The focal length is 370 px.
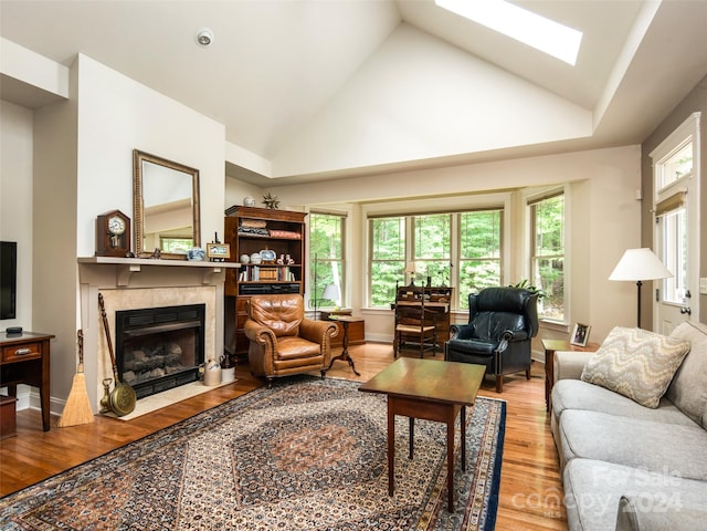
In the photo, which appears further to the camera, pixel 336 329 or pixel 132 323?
pixel 336 329

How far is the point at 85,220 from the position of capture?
3.08 meters

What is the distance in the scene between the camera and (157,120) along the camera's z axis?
146 inches

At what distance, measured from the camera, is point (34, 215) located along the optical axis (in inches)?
129

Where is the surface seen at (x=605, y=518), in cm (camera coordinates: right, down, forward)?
(80, 80, 119)

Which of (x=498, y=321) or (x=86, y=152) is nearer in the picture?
(x=86, y=152)

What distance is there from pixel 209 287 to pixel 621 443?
395 cm

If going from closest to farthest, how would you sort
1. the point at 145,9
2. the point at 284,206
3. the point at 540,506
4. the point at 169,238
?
the point at 540,506
the point at 145,9
the point at 169,238
the point at 284,206

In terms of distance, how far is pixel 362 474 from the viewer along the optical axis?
218 cm

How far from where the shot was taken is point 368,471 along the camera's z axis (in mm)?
2199

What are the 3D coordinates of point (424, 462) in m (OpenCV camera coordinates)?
(0.44, 1.22, 2.31)

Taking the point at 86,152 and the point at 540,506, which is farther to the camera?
the point at 86,152

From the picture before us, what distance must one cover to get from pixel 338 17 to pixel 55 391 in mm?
4453

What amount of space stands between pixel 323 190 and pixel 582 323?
3837 millimetres

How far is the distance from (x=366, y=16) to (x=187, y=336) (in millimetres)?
4019

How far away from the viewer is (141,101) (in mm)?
3535

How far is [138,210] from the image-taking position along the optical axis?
137 inches

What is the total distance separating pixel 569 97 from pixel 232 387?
450cm

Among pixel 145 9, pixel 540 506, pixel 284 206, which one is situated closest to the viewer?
pixel 540 506

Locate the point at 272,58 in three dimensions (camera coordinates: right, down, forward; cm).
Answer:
(-88, -225, 408)

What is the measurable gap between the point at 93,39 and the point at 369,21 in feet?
8.82

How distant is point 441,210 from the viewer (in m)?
6.22

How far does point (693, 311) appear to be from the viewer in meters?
2.79
